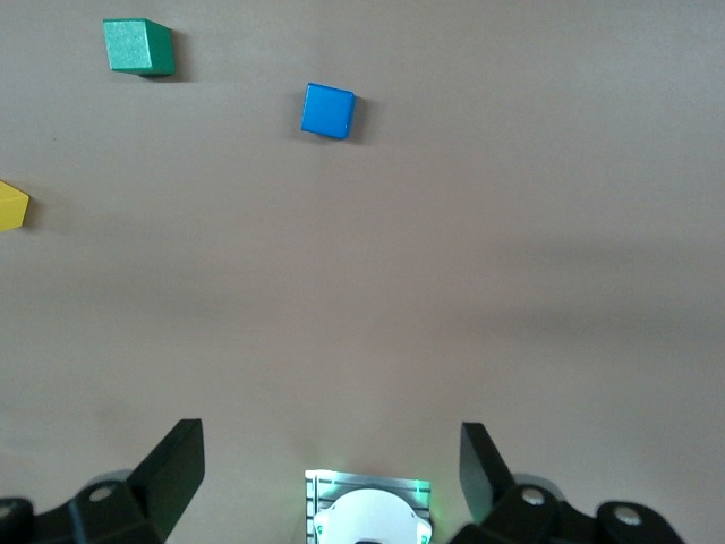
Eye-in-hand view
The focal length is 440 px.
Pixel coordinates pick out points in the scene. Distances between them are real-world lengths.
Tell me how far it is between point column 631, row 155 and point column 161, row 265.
I get 61.0 centimeters.
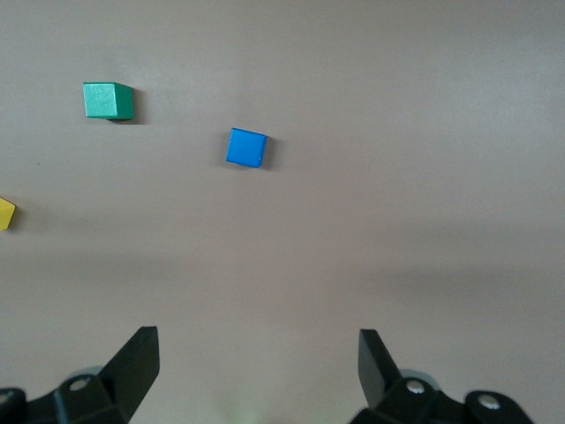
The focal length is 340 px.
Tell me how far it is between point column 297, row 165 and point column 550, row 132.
I get 39.1 centimeters.
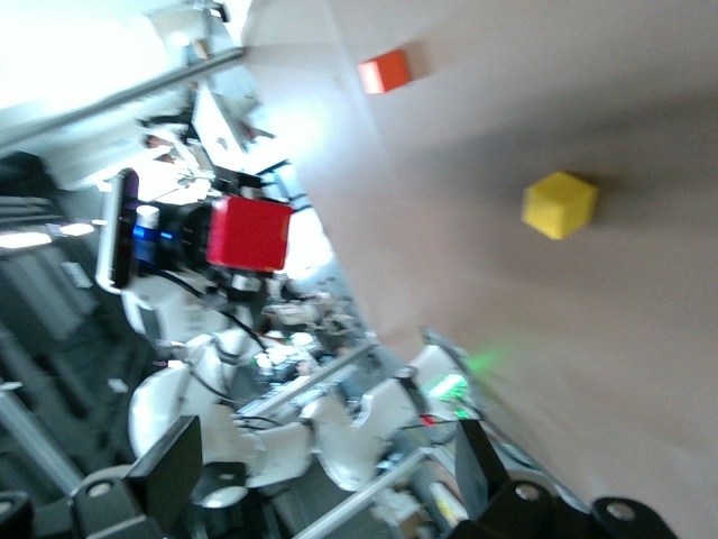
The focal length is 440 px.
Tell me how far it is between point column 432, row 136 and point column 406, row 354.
I get 91.8 centimeters.
